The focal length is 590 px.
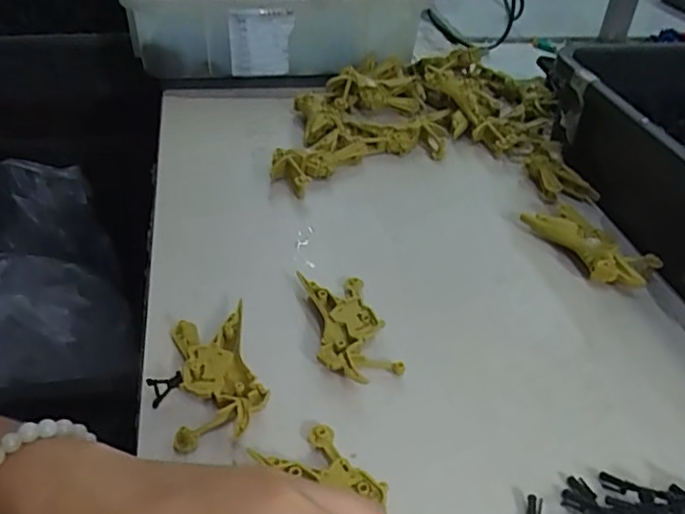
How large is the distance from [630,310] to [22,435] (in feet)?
1.31

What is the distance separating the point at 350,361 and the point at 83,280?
1.633 ft

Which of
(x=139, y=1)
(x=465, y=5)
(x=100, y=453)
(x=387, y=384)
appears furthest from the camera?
(x=465, y=5)

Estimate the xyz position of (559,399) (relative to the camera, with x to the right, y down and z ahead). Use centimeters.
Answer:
(13.9, 9.1, 37.9)

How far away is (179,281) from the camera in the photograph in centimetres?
65.7

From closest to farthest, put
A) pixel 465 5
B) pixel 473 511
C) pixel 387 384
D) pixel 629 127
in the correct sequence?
pixel 473 511 → pixel 387 384 → pixel 629 127 → pixel 465 5

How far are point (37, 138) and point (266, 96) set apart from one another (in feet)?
1.67

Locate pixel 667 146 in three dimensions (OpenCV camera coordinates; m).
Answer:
(0.248, -0.084, 0.453)

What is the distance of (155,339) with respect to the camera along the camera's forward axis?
1.278ft

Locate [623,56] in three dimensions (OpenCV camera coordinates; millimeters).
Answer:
(294, -210, 618)

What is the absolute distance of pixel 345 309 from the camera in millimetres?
411

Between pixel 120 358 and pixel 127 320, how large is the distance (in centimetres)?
5.9

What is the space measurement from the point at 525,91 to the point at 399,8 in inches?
7.10

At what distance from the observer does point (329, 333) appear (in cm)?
39.0

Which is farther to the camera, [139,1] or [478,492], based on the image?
[139,1]

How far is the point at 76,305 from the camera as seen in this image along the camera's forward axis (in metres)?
0.68

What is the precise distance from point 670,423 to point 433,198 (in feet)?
0.89

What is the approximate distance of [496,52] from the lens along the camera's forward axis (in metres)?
0.87

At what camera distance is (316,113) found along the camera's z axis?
614mm

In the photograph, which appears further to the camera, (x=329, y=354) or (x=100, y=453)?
(x=329, y=354)

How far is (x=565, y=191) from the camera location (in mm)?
547

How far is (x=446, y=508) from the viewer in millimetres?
315

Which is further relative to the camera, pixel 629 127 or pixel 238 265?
pixel 238 265
